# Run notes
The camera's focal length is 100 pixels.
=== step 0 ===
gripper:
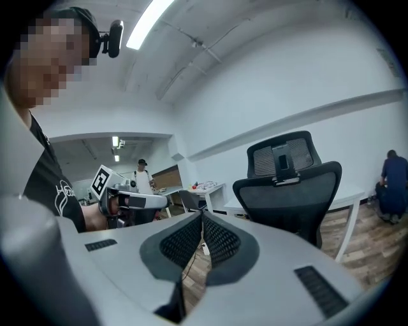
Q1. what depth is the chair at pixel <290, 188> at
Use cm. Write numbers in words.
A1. thirty centimetres

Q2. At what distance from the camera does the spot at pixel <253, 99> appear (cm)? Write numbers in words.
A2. one hundred seventeen centimetres

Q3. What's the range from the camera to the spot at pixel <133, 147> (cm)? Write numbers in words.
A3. four hundred forty-four centimetres

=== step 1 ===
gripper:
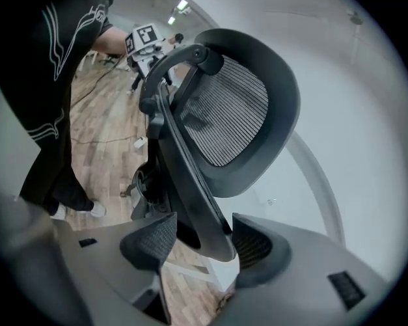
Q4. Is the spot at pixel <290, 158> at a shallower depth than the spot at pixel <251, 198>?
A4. yes

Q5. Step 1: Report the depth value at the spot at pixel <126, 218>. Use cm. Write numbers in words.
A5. sixty-seven centimetres

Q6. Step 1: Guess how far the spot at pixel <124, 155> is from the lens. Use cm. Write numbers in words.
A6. ninety-seven centimetres

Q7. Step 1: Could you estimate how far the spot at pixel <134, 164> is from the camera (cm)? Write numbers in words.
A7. one hundred one centimetres

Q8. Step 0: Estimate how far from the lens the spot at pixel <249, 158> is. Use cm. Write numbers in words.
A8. forty-five centimetres

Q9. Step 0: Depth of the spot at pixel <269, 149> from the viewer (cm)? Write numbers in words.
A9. thirty-five centimetres

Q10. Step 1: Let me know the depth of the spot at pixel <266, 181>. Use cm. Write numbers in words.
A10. ninety-seven centimetres

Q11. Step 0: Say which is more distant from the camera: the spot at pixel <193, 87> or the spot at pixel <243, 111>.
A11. the spot at pixel <193, 87>

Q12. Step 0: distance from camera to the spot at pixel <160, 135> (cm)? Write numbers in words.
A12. two hundred fourteen centimetres

